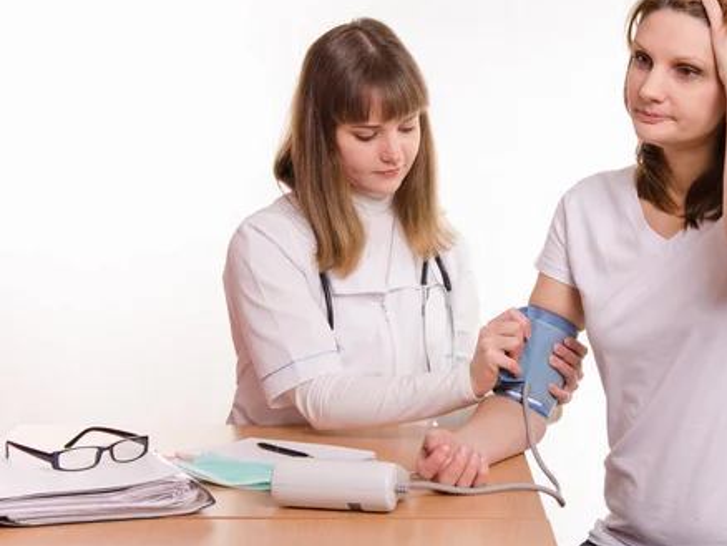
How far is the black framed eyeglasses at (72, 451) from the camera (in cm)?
170.8
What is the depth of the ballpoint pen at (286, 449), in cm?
189.5
